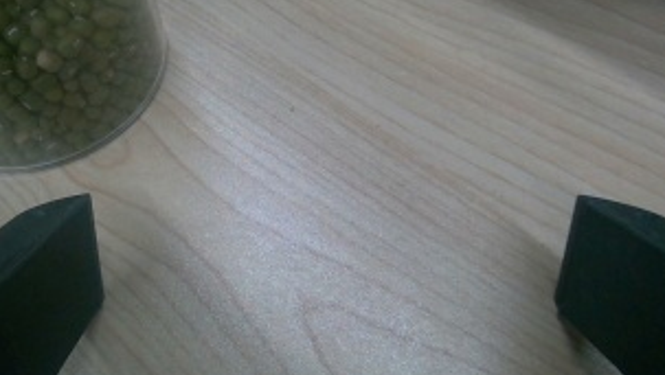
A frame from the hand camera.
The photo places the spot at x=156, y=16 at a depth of 106 mm.
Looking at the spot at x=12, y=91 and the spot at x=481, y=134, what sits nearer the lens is the spot at x=12, y=91.
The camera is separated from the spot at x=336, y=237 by 97 mm.
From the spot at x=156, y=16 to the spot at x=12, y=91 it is 38 mm.
